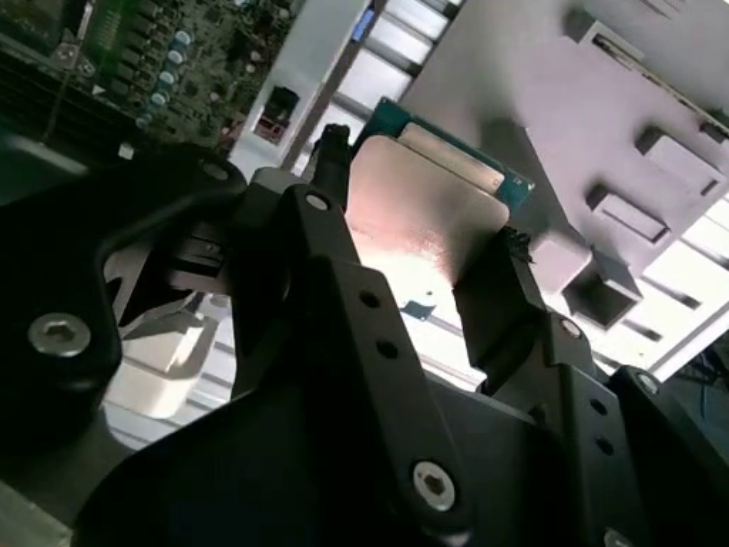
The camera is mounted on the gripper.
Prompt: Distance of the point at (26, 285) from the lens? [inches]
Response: 2.7 inches

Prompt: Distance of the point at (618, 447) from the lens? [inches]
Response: 3.4 inches

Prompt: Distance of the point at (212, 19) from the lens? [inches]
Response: 12.1 inches

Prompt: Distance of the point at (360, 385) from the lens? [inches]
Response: 2.8 inches

